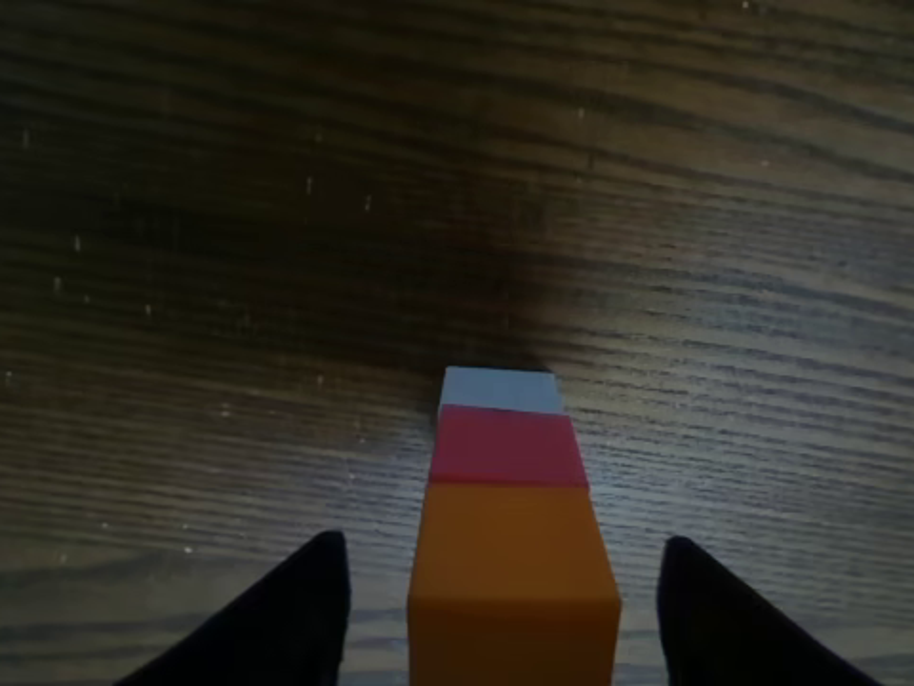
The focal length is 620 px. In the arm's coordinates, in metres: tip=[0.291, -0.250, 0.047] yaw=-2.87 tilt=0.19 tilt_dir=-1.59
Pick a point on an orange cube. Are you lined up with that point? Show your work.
Orange cube: at (509, 570)
Where the gripper would land: (497, 572)
Offset right in the image: about 0.001 m
Offset up in the image: about 0.012 m
Image right, in the arm's axes = (cos(yaw), sin(yaw)) = (cos(-2.87), sin(-2.87)) = (-0.963, -0.268)
Image up, in the arm's axes = (-sin(yaw), cos(yaw)) = (0.268, -0.963)
Move = offset right * image right + offset up * image up = 0.001 * (-0.963, -0.268) + 0.012 * (0.268, -0.963) = (0.002, -0.012) m
New position = tip + move = (0.291, -0.250) + (0.002, -0.012) = (0.293, -0.262) m
Distance to move = sqrt(0.002^2 + (-0.012)^2) = 0.012 m
Lined up (within 0.02 m)? 0.012 < 0.02, so yes
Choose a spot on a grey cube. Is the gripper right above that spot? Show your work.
Grey cube: at (499, 389)
Where the gripper would land: (497, 572)
Offset right in the image: about 0.002 m
Offset up in the image: about 0.014 m
Image right, in the arm's axes = (cos(yaw), sin(yaw)) = (cos(-2.87), sin(-2.87)) = (-0.963, -0.268)
Image up, in the arm's axes = (-sin(yaw), cos(yaw)) = (0.268, -0.963)
Move = offset right * image right + offset up * image up = 0.002 * (-0.963, -0.268) + 0.014 * (0.268, -0.963) = (0.002, -0.014) m
New position = tip + move = (0.291, -0.250) + (0.002, -0.014) = (0.293, -0.264) m
Distance to move = sqrt(0.002^2 + (-0.014)^2) = 0.014 m
Lined up (within 0.02 m)? 0.014 < 0.02, so yes
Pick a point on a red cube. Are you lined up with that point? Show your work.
Red cube: at (503, 444)
Where the gripper would land: (497, 572)
Offset right in the image: about 0.002 m
Offset up in the image: about 0.013 m
Image right, in the arm's axes = (cos(yaw), sin(yaw)) = (cos(-2.87), sin(-2.87)) = (-0.963, -0.268)
Image up, in the arm's axes = (-sin(yaw), cos(yaw)) = (0.268, -0.963)
Move = offset right * image right + offset up * image up = 0.002 * (-0.963, -0.268) + 0.013 * (0.268, -0.963) = (0.002, -0.013) m
New position = tip + move = (0.291, -0.250) + (0.002, -0.013) = (0.293, -0.263) m
Distance to move = sqrt(0.002^2 + (-0.013)^2) = 0.013 m
Lined up (within 0.02 m)? 0.013 < 0.02, so yes
